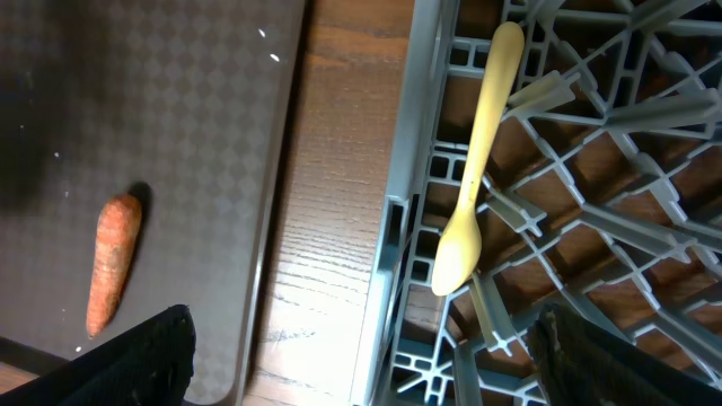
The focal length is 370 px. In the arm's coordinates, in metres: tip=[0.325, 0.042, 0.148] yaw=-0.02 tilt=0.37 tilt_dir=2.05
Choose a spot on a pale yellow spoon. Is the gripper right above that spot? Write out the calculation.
Pale yellow spoon: pixel (459, 244)
Spot straight below the gripper: (383, 271)
Offset right in the picture ≈ 0.035 m
Offset up in the picture ≈ -0.002 m
Picture right, in the arm's axes = (cos(yaw), sin(yaw)) = (cos(-0.02), sin(-0.02)) = (1.000, -0.020)
Picture up, in the arm's axes = (-sin(yaw), cos(yaw)) = (0.020, 1.000)
Move = offset right × picture right + offset up × picture up = 0.035 × (1.000, -0.020) + (-0.002) × (0.020, 1.000) = (0.035, -0.003) m
Target = tip + move = (0.325, 0.042) + (0.035, -0.003) = (0.360, 0.039) m
Distance to move = √(0.035² + (-0.003)²) = 0.035 m
Lined up (within 0.02 m)? 0.035 ≥ 0.02, so no
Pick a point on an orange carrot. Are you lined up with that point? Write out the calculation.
Orange carrot: pixel (119, 221)
Spot straight below the gripper: (383, 271)
Offset right in the picture ≈ -0.201 m
Offset up in the picture ≈ 0.001 m
Picture right, in the arm's axes = (cos(yaw), sin(yaw)) = (cos(-0.02), sin(-0.02)) = (1.000, -0.020)
Picture up, in the arm's axes = (-sin(yaw), cos(yaw)) = (0.020, 1.000)
Move = offset right × picture right + offset up × picture up = -0.201 × (1.000, -0.020) + 0.001 × (0.020, 1.000) = (-0.201, 0.005) m
Target = tip + move = (0.325, 0.042) + (-0.201, 0.005) = (0.124, 0.047) m
Distance to move = √((-0.201)² + 0.005²) = 0.201 m
Lined up (within 0.02 m)? 0.201 ≥ 0.02, so no
